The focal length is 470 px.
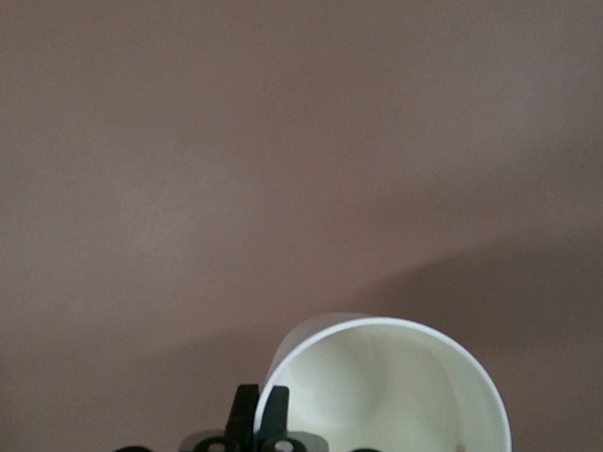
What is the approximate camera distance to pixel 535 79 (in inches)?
12.38

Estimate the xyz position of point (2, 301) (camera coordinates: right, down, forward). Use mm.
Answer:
(-222, 56, 334)

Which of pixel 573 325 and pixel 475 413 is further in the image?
pixel 573 325

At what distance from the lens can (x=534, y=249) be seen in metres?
0.32

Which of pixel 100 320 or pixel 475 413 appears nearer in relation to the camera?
pixel 475 413

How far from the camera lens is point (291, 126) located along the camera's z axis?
32.2cm

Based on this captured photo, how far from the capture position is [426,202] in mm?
320

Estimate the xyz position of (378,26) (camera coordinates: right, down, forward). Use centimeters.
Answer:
(5.1, -13.2, 31.7)

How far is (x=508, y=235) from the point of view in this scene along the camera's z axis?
1.045ft

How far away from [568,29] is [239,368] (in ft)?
1.05

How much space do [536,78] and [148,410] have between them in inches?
14.04

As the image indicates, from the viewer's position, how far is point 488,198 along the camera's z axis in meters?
0.32

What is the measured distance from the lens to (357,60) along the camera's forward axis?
0.32m

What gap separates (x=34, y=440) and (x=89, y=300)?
4.72 inches

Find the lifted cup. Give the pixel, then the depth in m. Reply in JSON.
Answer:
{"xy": [396, 404], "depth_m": 0.198}

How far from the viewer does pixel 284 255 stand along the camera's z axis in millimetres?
325

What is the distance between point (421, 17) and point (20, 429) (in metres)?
0.41
